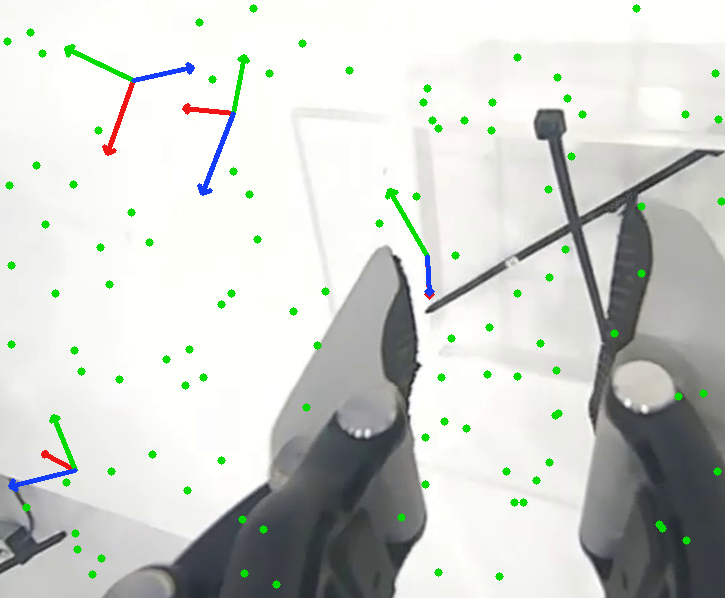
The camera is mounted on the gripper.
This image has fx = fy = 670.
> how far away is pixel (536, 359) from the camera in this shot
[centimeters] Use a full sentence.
From the viewpoint of this photo, pixel (536, 359) is 17.6 centimeters away.
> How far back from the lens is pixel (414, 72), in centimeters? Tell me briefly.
The picture puts pixel (414, 72) at a depth of 15.5 centimeters.
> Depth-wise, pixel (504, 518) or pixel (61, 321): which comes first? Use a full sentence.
Between pixel (504, 518) and pixel (61, 321), the one that comes first in depth is pixel (504, 518).
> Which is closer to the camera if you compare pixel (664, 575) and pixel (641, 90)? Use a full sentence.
Of pixel (664, 575) and pixel (641, 90), the camera is closer to pixel (664, 575).
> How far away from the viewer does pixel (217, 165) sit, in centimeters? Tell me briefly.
The camera's distance to pixel (217, 165) comes out to 21.0 centimeters.
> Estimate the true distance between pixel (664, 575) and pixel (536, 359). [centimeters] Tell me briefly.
The distance separating pixel (664, 575) and pixel (536, 359) is roughly 12.1 centimeters.
